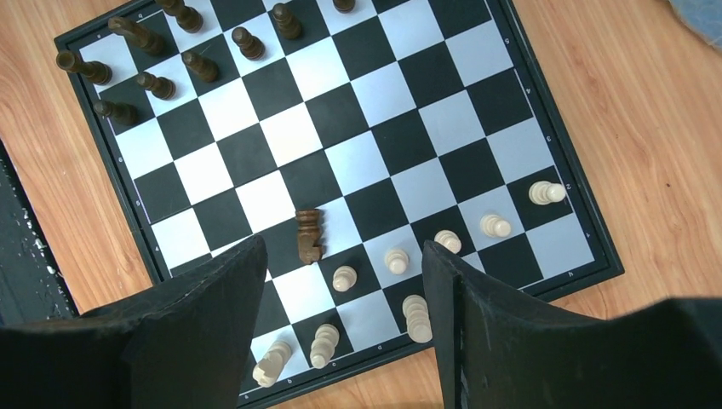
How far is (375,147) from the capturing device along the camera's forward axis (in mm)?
257

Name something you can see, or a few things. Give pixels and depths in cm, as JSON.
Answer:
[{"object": "board", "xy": [400, 129], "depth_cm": 25.5}]

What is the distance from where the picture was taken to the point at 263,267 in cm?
14.5

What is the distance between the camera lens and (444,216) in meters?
0.254

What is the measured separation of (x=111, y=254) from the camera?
0.297 meters

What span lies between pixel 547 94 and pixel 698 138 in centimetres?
12.0

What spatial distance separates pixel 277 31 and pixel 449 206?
175mm

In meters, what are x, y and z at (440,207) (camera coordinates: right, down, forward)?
(0.058, 0.004, 0.254)

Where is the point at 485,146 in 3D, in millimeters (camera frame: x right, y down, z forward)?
(88, -38, 251)

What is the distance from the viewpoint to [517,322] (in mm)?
60

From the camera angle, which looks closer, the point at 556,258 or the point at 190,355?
the point at 190,355

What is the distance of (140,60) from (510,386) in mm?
311

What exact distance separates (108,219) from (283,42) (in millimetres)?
202

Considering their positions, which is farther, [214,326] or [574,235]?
[574,235]

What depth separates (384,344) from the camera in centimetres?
26.0

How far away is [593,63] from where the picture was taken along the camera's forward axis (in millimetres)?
264

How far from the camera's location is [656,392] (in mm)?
37
